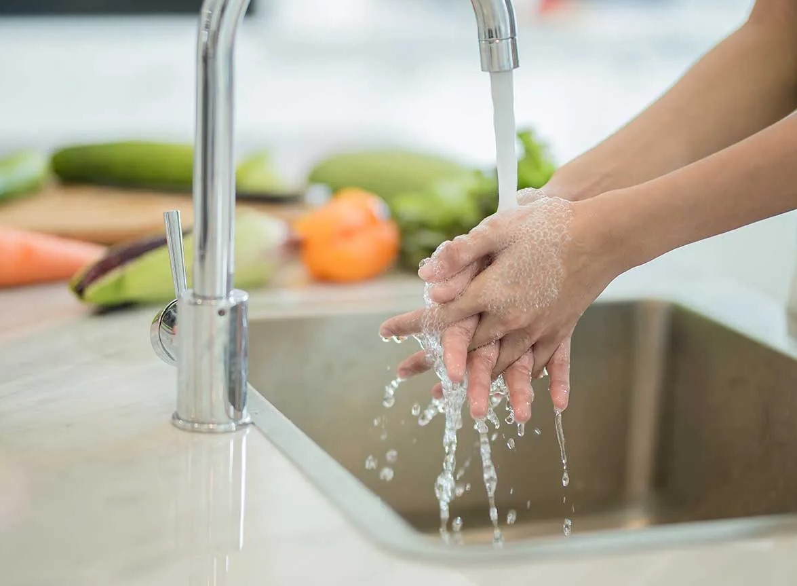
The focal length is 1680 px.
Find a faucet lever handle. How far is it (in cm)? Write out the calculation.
Pixel: (176, 250)
Opposite edges: (171, 210), (178, 298)
Span in the image = √((178 − 171)² + (298 − 210)²) = 88 px
True span ≈ 6.2 cm
Depth = focal length × true span / span in the image = 1680 × 6.2 / 88 = 118.4 cm
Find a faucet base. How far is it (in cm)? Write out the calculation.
Pixel: (212, 362)
Opposite edges: (210, 431), (214, 299)
Span in the image = √((214 − 210)² + (431 − 299)²) = 132 px
True span ≈ 9.0 cm
Depth = focal length × true span / span in the image = 1680 × 9.0 / 132 = 114.5 cm
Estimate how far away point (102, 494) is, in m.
1.068
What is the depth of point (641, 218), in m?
1.148
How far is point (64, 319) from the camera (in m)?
1.445
